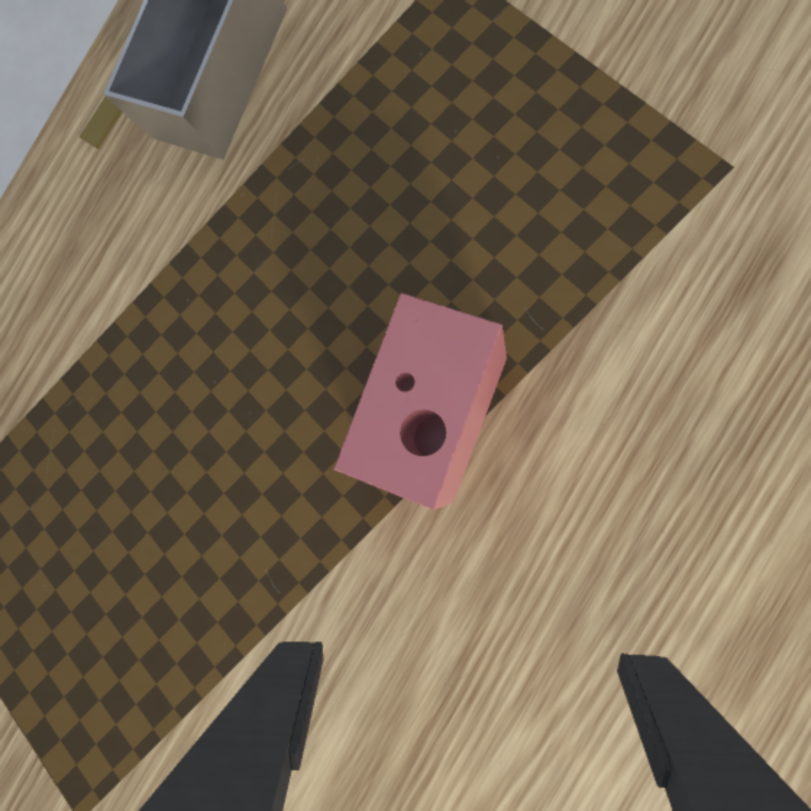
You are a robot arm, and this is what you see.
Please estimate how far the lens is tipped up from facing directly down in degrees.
14°
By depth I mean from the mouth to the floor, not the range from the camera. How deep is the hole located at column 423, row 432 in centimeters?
4cm
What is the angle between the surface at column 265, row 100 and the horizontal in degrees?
0°
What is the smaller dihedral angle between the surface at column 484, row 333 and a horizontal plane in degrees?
0°
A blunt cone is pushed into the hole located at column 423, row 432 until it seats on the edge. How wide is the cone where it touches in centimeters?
2cm
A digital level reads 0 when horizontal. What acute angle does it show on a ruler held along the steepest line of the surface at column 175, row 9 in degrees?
90°
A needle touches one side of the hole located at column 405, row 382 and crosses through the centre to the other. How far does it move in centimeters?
1cm
